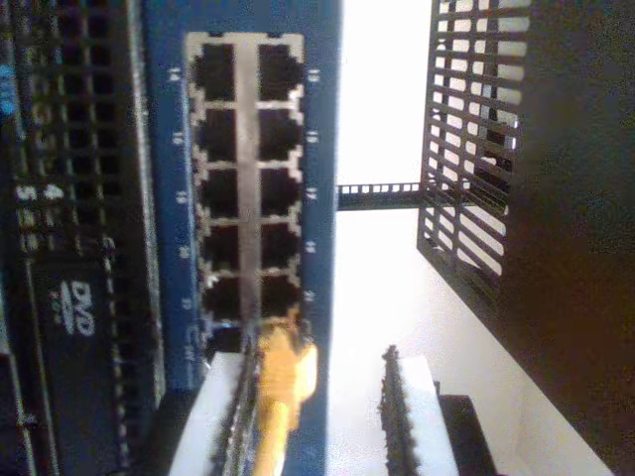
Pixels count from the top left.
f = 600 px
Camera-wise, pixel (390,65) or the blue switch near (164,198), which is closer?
the blue switch near (164,198)

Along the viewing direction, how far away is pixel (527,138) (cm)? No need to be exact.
37 centimeters

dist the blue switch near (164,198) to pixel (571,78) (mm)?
256 millimeters

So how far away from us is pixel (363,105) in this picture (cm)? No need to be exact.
174 centimeters

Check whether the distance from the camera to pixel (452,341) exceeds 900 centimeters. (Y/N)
N

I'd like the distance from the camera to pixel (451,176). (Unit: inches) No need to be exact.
21 inches

